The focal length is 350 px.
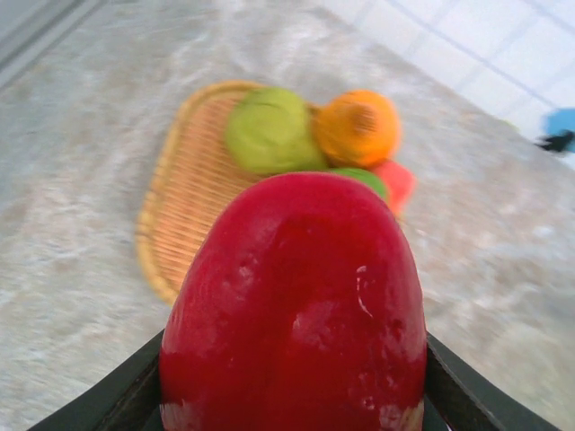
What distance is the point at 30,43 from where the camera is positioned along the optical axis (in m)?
0.279

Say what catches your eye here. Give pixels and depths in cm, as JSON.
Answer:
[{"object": "big red fruit", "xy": [297, 297], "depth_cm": 6.2}]

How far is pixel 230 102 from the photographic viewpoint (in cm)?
29.1

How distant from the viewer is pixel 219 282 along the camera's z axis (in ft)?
0.215

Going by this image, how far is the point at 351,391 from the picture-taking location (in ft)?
0.197

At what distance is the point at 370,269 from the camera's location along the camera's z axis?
6.5 centimetres

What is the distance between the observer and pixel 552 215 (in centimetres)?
40.6

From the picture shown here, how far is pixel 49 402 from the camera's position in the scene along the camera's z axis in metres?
0.200

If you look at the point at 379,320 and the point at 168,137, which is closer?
the point at 379,320

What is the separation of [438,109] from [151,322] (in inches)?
14.70

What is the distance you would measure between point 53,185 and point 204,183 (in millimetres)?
103

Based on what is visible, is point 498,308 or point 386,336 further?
point 498,308

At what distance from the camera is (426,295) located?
1.016 feet

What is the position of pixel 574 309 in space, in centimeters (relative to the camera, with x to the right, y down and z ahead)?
(30.1, 9.6, 36.4)

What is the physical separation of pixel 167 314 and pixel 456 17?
416 millimetres

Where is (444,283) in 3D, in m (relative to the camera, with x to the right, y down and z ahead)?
(0.145, 0.061, 0.321)

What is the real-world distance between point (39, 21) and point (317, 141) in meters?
0.255

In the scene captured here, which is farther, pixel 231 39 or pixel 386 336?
pixel 231 39
